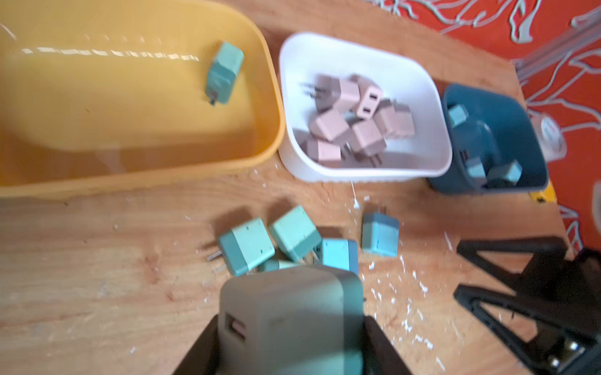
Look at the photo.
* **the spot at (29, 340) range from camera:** 17.7 cm
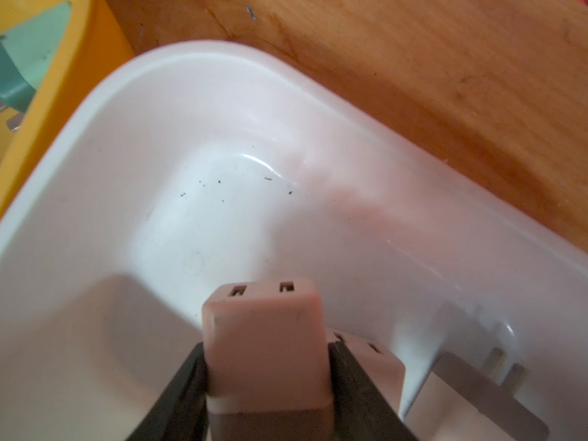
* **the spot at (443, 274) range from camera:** 14.7 cm
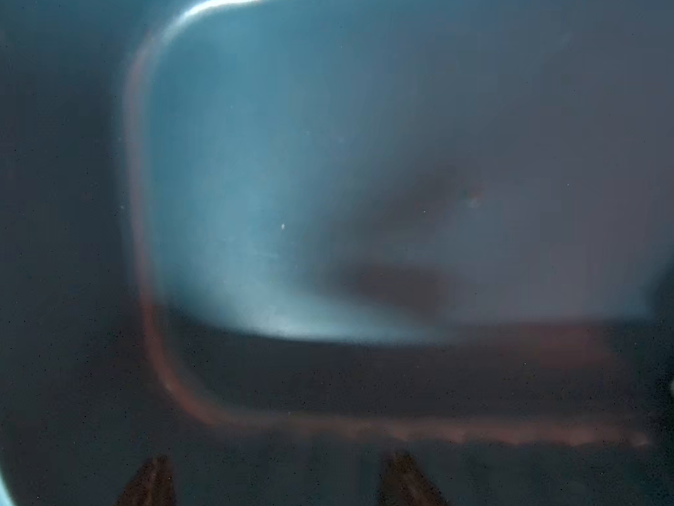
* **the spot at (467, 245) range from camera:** 14.2 cm
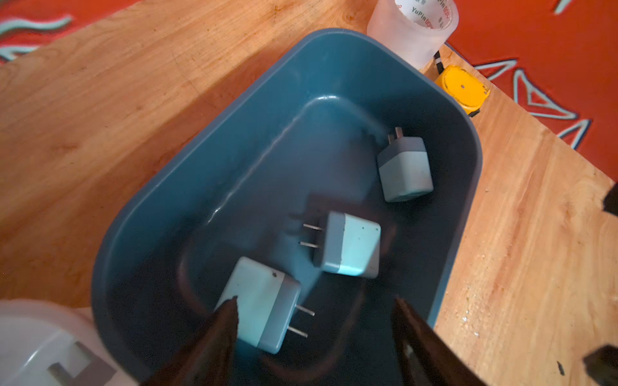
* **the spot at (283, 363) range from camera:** 14.9 cm
